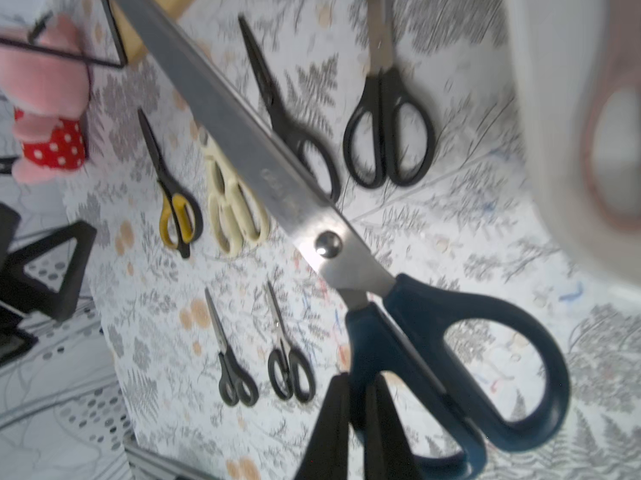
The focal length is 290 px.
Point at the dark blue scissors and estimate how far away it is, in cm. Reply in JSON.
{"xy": [408, 349], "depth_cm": 8.8}
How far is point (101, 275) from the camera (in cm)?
50.6
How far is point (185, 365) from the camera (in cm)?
41.1
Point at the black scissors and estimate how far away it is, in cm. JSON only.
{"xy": [296, 137], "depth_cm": 23.5}
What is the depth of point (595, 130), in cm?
14.7
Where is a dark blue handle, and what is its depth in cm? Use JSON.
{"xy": [425, 308], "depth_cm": 8.3}
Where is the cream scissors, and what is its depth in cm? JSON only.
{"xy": [236, 228], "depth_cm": 29.3}
